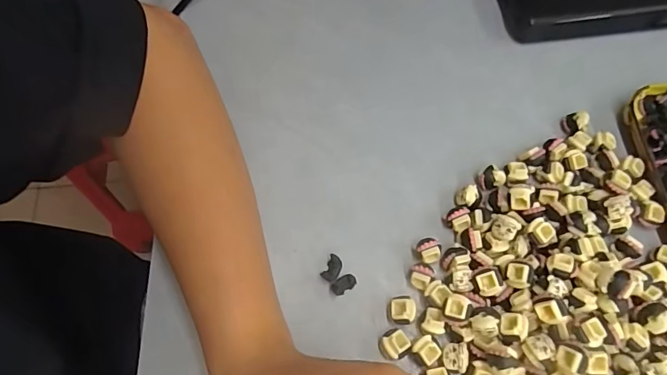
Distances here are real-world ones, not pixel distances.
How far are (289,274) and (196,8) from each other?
9.51 inches

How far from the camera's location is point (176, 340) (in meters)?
0.26

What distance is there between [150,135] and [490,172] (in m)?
0.20

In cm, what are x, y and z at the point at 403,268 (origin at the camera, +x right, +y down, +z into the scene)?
(4.4, 5.1, 27.0)

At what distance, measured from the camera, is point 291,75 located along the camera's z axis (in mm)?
334

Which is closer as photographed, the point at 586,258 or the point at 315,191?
the point at 586,258

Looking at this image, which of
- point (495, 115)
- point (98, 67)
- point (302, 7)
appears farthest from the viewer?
point (302, 7)

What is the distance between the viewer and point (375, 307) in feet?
0.85

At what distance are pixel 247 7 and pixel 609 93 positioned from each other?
0.30 meters

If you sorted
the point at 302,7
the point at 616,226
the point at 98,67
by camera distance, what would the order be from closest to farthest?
the point at 98,67 < the point at 616,226 < the point at 302,7

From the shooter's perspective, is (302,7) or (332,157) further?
(302,7)

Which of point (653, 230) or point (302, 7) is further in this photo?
point (302, 7)

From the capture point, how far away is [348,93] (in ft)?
1.07

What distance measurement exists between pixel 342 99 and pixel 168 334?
19.5cm

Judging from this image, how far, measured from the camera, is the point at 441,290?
25.1 centimetres

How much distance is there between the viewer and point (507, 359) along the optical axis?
0.22m

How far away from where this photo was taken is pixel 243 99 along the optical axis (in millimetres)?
327

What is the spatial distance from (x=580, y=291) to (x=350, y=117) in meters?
0.18

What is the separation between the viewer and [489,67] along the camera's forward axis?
1.114ft

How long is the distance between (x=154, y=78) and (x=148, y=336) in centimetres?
15.0

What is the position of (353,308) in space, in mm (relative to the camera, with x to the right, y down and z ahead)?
(12, 72, 259)

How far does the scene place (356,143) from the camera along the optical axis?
1.013ft

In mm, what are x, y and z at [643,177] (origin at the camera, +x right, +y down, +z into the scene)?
(206, -7, 279)
